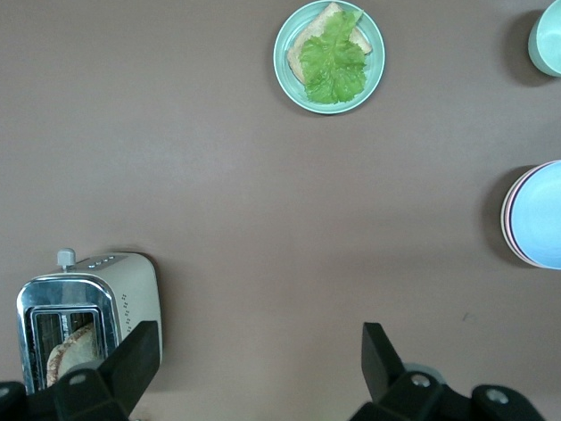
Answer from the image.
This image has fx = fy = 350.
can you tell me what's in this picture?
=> two black robot grippers reach in over a greyish table with a toaster holding bread, a plate with bread and lettuce, a stack of plates and part of a pale green bowl.
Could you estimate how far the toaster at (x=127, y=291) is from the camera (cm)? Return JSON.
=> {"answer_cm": 55.8}
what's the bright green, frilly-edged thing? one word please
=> lettuce
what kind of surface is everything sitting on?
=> it's all on a plain, smooth greyish-brown surface.
